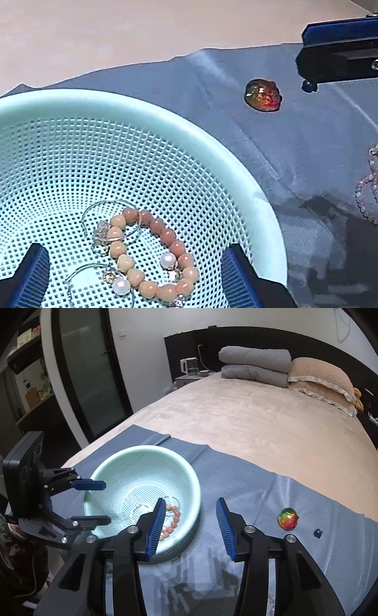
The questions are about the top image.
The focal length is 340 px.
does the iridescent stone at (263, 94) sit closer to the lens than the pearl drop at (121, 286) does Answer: No.
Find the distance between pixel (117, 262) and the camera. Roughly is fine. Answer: 22 centimeters.
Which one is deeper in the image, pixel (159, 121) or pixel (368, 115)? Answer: Pixel (368, 115).
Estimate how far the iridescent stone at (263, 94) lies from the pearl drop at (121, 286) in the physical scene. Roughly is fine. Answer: 27 centimeters.
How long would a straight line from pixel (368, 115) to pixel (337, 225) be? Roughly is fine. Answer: 21 centimeters.
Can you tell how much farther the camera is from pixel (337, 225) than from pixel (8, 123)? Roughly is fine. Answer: 9 centimeters.
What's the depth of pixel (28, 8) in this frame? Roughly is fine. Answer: 52 centimeters.
